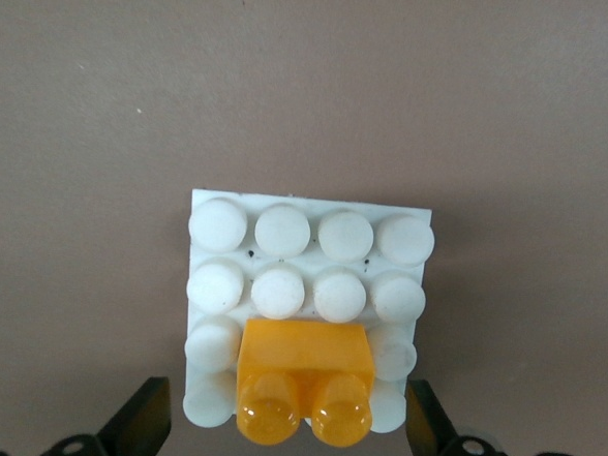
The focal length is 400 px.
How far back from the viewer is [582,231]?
228 mm

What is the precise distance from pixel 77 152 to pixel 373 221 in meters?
0.156

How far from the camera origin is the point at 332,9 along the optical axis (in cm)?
20.1

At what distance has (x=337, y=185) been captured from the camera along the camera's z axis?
216 mm

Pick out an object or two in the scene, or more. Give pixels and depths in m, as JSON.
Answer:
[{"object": "yellow block", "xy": [306, 371], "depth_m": 0.178}]

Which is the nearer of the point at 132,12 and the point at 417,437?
the point at 417,437

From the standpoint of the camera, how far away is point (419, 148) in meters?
0.215

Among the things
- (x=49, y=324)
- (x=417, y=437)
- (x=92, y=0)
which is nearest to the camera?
(x=417, y=437)

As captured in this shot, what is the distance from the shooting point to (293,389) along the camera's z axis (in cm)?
17.3

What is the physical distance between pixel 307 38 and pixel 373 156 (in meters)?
0.068

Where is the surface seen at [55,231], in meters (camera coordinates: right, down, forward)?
(-0.130, 0.002, 0.212)

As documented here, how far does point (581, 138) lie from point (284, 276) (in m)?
0.182

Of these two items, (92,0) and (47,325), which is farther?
(47,325)

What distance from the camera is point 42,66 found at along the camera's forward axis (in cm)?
19.8

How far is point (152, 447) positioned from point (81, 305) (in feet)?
0.378

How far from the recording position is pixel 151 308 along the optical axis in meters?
0.222

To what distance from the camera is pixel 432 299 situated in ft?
0.755

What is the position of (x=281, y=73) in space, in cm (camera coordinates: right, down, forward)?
(-1.1, -7.8, 20.5)
